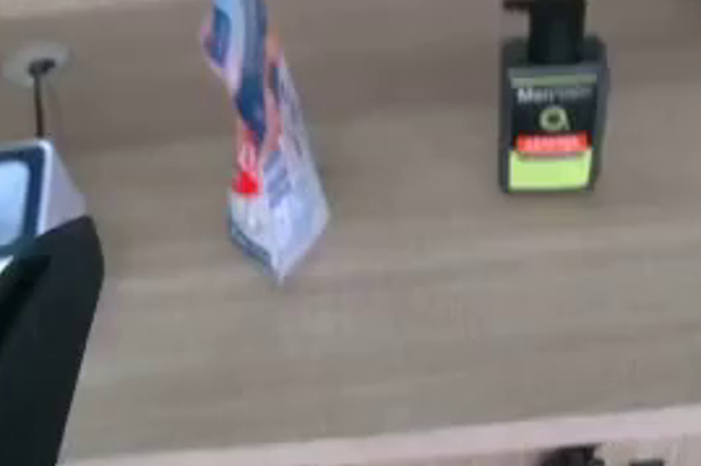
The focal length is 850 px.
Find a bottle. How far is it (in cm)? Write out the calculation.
Position in the image: (553, 100)
Edge pixels: (502, 87), (606, 89)
Apparent size = √((606 − 502)² + (89 − 87)²) = 104 px
Physical size ≈ 6.4 cm
Distance = focal length × physical size / apparent size = 850 × 6.4 / 104 = 52.3 cm
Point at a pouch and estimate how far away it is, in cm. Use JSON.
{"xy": [267, 118], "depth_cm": 46.9}
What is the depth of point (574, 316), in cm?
51.5
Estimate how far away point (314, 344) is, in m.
0.51
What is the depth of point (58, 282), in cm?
10.9
